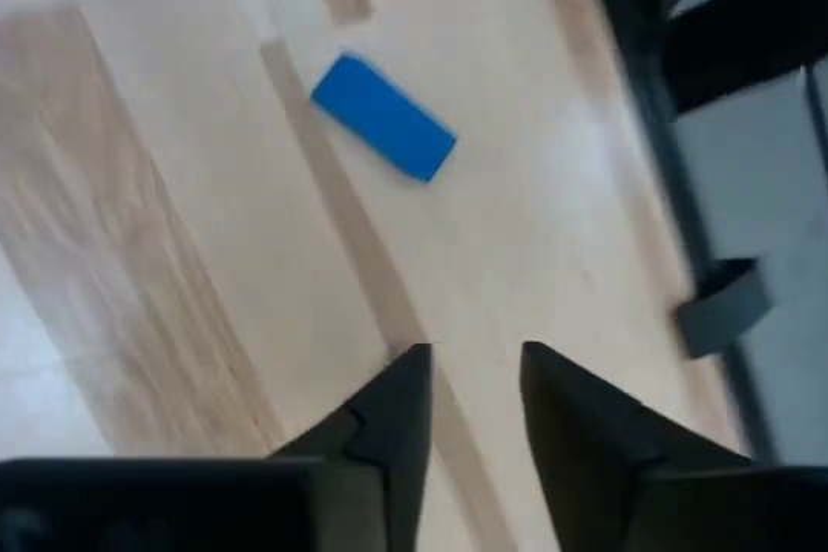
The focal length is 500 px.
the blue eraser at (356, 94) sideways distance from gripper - left: 3.8 centimeters
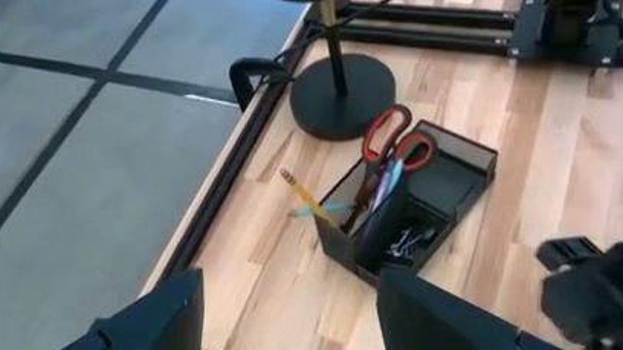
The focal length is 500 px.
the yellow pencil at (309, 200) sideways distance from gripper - right: 5.0 centimeters
